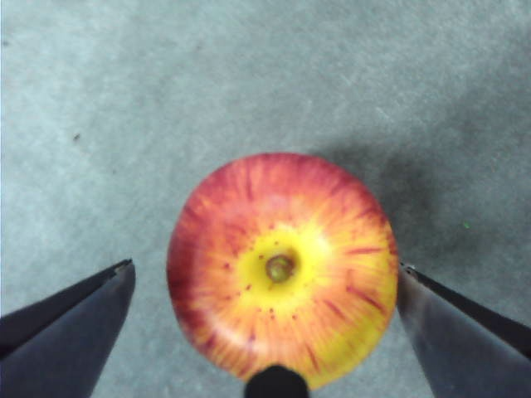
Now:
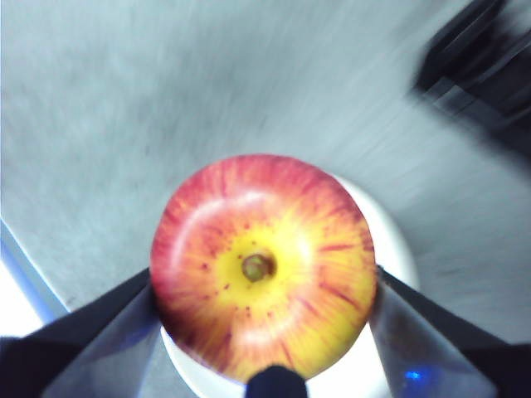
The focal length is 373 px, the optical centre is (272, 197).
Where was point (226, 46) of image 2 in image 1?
[196, 133]
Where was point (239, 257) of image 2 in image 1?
moved
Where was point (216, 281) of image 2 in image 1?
moved
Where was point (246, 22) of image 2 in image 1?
[242, 66]
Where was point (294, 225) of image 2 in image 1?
moved
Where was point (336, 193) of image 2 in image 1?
moved
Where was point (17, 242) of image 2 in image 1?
out of view
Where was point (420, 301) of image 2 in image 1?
on the gripper
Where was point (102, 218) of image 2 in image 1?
out of view
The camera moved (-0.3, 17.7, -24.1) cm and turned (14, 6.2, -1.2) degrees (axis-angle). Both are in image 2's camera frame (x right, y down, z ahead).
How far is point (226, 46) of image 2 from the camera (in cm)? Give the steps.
Same point in image 1: (196, 133)
Lens distortion: small
Corrected for the turn = (196, 133) rotated by (-14, -6.2, 1.2) degrees = (154, 222)
Parallax in y = 222 − 46 = 176 px
Pixels from centre = 222 − 197 = 25 px
Depth = (focal length × move down − pixels from centre × move ahead) ÷ parallax = (373 × 17.7 − 25 × (-24.1)) ÷ 176 = (6602.1 − (-602.5)) ÷ 176 = 7204.6 ÷ 176 = 40.9 cm
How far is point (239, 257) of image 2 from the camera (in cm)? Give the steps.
Same point in image 1: it moved, so can't triangulate
Depth ≈ 9.8 cm
